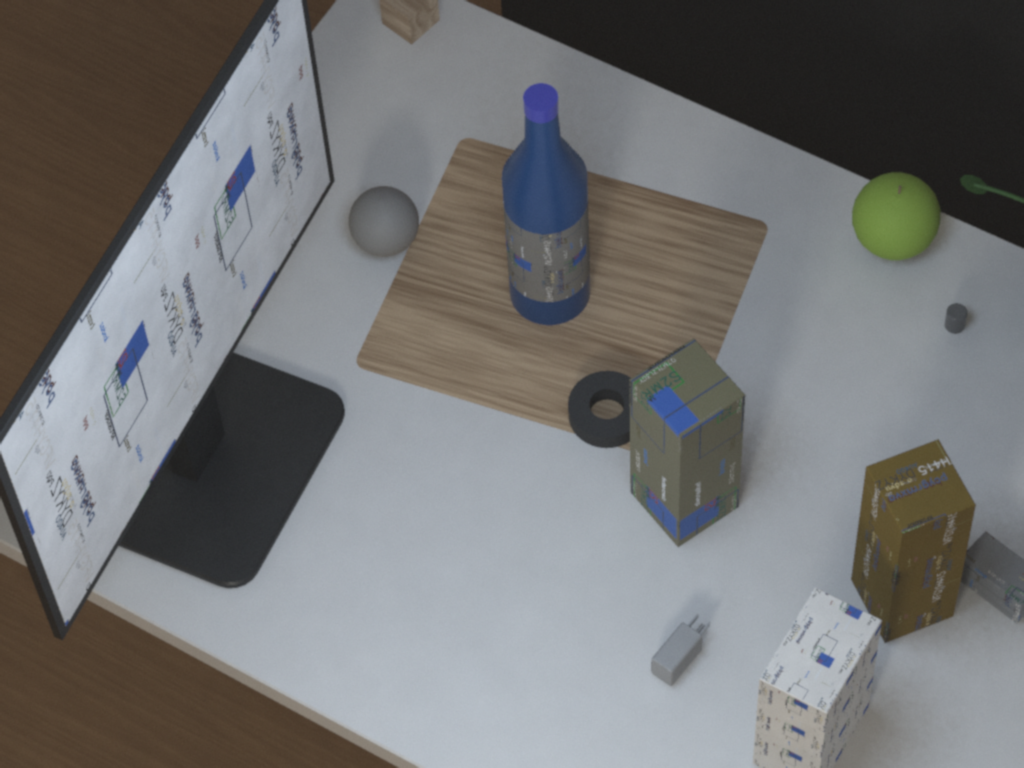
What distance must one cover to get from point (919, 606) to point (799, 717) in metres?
0.200

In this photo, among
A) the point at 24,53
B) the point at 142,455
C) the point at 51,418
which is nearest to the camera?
the point at 51,418

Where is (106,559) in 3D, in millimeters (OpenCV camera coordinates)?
(-342, 148, 2453)

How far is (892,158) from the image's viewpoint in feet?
10.444

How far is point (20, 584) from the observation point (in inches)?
129.97

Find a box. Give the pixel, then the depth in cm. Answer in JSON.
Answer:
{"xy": [686, 441], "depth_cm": 242.8}

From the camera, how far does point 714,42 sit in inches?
125.69

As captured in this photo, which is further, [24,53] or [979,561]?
[24,53]

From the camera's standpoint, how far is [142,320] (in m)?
2.342

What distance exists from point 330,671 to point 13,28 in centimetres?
146.8

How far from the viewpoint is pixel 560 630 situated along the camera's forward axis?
254.2 cm

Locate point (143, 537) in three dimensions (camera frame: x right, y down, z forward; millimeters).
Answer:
(-329, 137, 2595)

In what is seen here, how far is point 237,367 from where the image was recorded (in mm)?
2685

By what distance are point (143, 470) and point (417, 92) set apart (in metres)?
0.578

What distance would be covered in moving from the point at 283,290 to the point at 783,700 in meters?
0.685

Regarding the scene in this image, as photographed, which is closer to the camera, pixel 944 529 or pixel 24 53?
pixel 944 529

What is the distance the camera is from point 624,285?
2728 mm

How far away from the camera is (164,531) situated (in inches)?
102.26
